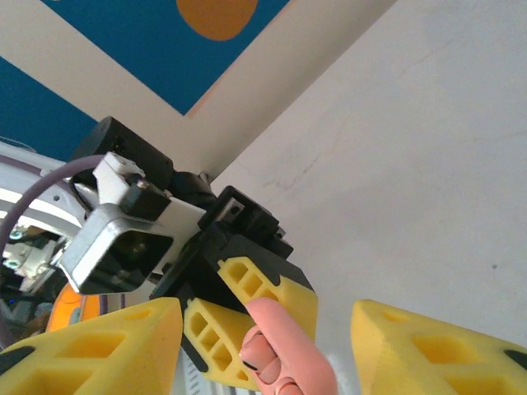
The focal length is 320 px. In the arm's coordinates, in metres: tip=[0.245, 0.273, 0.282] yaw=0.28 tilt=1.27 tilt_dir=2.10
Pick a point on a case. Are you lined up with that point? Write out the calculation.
Case: pixel (288, 349)
Where the gripper would land, going straight down: below the image
Offset right in the image ≈ -0.019 m
Offset up in the image ≈ 0.001 m
Image right, in the arm's axes = (cos(yaw), sin(yaw)) = (cos(0.28), sin(0.28)) = (0.961, 0.276)
Image up, in the arm's axes = (-sin(yaw), cos(yaw)) = (-0.276, 0.961)
Move = offset right · image right + offset up · image up = -0.019 · (0.961, 0.276) + 0.001 · (-0.276, 0.961) = (-0.019, -0.004) m
Target = tip + move = (0.245, 0.273) + (-0.019, -0.004) = (0.226, 0.269) m
Length of the move = √((-0.019)² + (-0.004)²) = 0.019 m
Lined up (within 0.02 m)? 0.019 < 0.02, so yes
